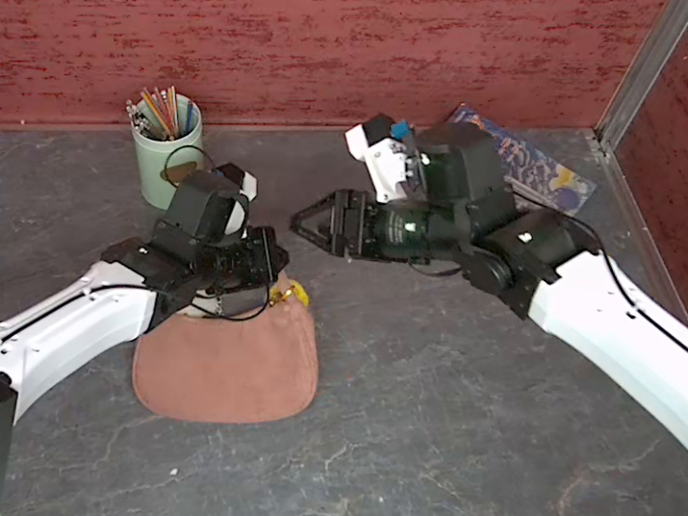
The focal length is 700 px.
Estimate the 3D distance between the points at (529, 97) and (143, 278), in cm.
87.0
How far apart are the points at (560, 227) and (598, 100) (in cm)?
77.5
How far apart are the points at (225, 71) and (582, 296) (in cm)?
76.9
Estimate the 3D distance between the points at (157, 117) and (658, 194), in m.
0.829
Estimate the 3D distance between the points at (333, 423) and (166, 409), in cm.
21.6
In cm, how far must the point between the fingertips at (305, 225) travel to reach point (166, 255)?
16.6
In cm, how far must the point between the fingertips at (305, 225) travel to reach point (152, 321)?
21.0
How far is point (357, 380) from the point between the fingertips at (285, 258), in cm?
21.0
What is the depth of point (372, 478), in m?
0.859
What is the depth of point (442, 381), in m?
0.945
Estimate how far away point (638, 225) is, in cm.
117.3
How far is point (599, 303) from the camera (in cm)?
51.2
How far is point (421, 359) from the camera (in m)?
0.961
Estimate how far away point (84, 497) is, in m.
0.843
